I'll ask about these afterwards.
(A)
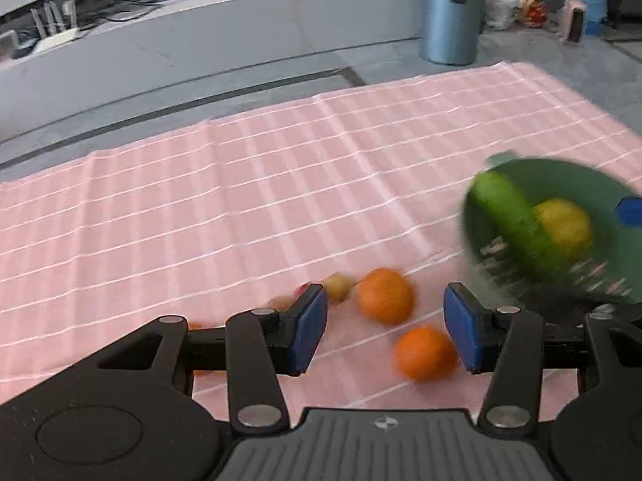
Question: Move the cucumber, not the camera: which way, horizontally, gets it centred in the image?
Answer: left

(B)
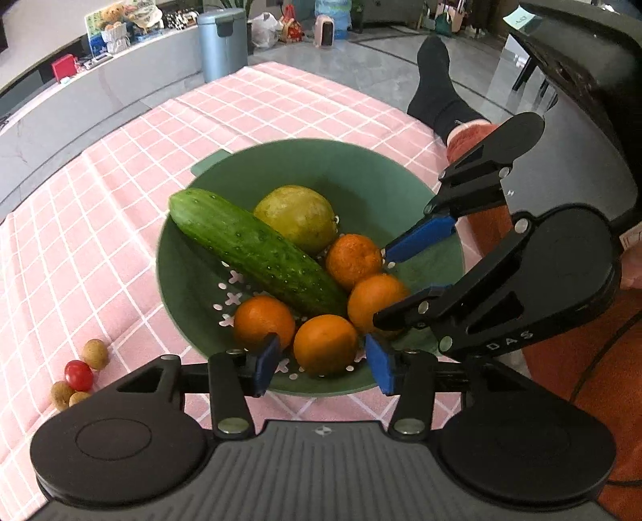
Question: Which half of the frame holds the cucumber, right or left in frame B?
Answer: left

